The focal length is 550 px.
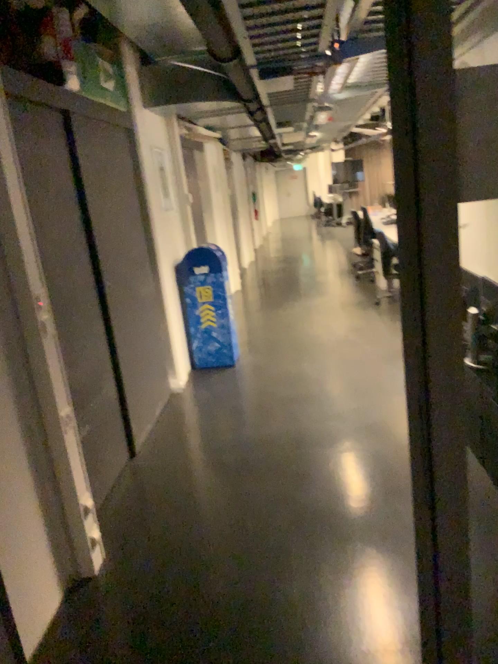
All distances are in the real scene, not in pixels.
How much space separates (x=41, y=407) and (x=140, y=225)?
2.06 meters

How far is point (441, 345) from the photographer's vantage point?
963 millimetres

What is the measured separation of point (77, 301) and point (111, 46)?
6.02ft

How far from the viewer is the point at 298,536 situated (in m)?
2.44

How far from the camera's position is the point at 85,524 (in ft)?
7.69

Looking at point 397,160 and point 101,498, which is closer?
point 397,160

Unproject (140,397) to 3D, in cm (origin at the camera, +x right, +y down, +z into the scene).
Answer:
(-69, 46, 356)

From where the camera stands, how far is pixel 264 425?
11.9 ft

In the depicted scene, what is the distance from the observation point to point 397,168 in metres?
0.94

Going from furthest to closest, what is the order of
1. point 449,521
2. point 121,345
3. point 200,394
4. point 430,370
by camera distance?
point 200,394, point 121,345, point 449,521, point 430,370

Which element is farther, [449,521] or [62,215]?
[62,215]

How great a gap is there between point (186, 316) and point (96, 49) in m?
2.25

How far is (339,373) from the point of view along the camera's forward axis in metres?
4.30

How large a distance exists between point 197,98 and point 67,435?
315cm

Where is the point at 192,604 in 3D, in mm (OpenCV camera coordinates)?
(-214, 1070, 2123)

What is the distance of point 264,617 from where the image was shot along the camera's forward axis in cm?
201

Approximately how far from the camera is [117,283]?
3.37 metres

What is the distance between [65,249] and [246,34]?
4.27 ft

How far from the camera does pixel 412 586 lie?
2051mm

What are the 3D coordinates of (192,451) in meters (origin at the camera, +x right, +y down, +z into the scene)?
(-0.34, 0.77, 3.39)

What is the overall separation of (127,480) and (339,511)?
3.95 feet

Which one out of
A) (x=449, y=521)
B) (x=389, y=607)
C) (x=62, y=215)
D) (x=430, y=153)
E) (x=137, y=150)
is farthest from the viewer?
(x=137, y=150)

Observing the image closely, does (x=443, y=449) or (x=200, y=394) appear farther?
(x=200, y=394)
